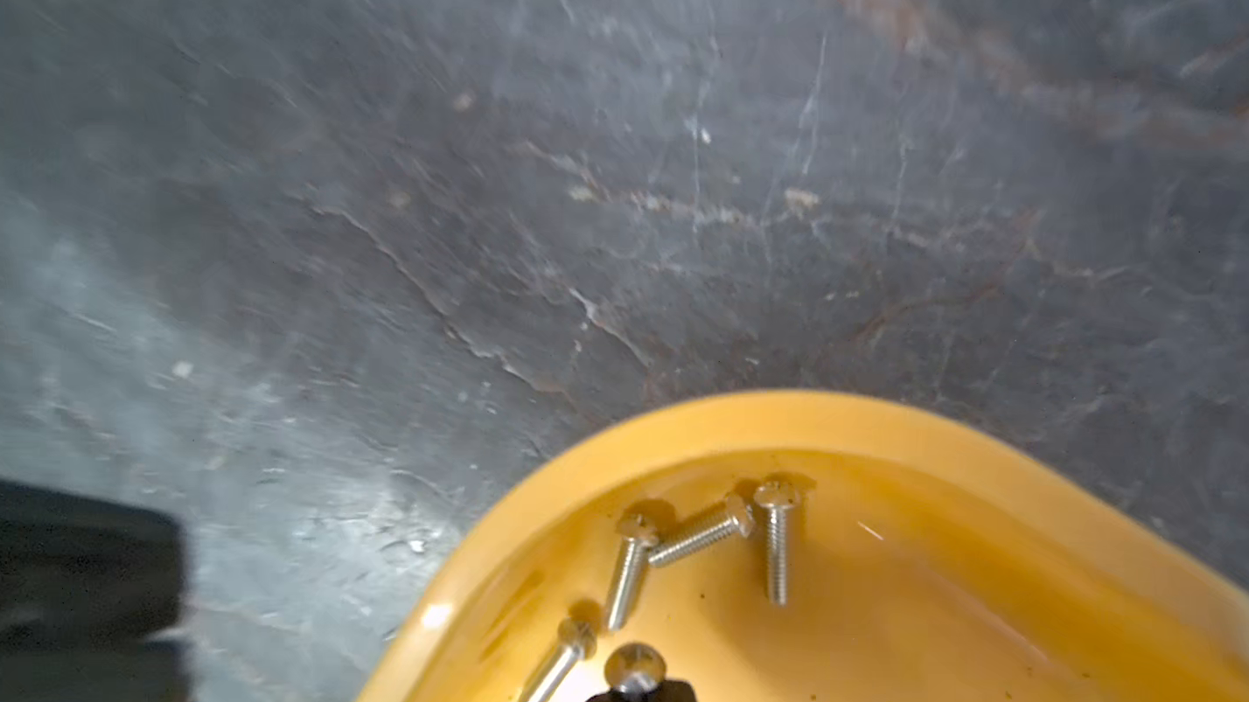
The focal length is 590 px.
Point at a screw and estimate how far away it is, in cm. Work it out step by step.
Location: (727, 521)
Edge pixels: (665, 541), (751, 511)
Size in the image = √((751 − 665)² + (541 − 511)²) = 91 px
Real size ≈ 1.9 cm
Depth = focal length × real size / size in the image = 590 × 1.9 / 91 = 12.3 cm
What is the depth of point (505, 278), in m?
0.13
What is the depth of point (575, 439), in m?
0.13
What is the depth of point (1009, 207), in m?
0.12
